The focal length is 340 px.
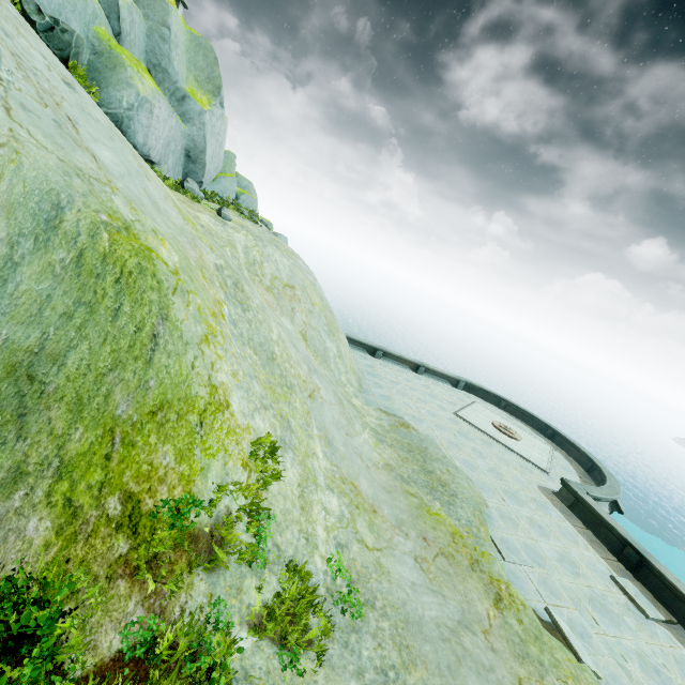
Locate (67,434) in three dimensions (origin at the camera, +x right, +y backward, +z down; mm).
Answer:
(-3438, -4289, 1146)

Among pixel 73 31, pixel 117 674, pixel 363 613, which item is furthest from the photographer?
pixel 73 31

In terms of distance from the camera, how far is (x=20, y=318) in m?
4.19

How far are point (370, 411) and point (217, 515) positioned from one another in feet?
35.1

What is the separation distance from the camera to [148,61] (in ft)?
48.8

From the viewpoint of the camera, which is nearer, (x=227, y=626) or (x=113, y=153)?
(x=227, y=626)

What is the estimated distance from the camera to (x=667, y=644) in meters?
9.84

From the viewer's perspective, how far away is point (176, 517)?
491cm

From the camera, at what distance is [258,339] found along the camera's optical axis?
866cm

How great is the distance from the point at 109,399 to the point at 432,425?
623 inches

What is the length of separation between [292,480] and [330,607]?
226 cm

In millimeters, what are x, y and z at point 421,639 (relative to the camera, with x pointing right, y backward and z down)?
(1435, -6246, 5417)

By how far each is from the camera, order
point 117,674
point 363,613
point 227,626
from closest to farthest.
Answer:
point 117,674 < point 227,626 < point 363,613

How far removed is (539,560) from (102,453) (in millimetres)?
12803

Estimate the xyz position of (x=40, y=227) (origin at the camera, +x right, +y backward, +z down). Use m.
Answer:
(-3.77, -4.27, -1.44)

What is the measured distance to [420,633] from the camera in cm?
635

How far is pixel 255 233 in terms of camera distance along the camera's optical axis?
15781mm

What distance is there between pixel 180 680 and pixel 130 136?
15746mm

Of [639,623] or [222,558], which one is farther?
[639,623]

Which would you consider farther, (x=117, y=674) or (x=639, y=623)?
(x=639, y=623)

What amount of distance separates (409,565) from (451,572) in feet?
3.96

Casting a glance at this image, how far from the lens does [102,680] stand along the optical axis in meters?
3.71

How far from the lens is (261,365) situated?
8.11 m
